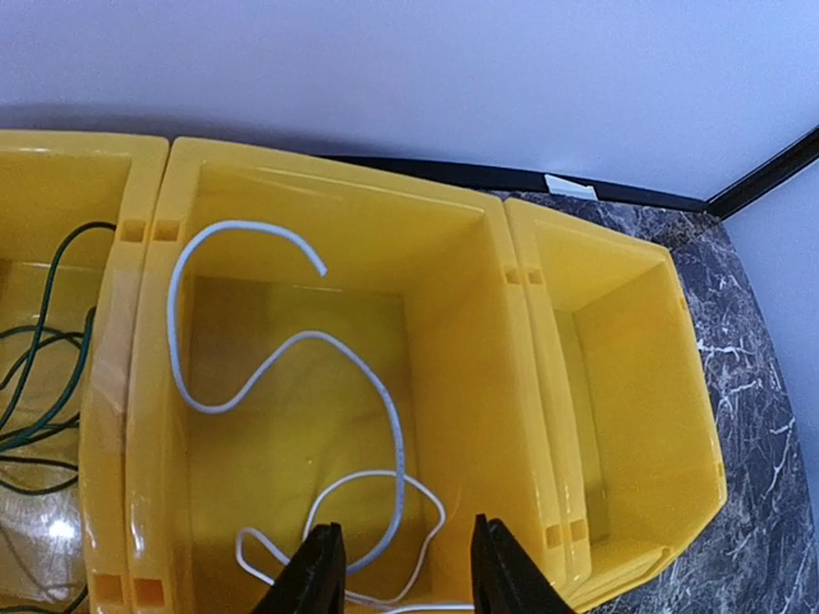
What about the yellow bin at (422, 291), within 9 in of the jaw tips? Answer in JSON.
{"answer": true}
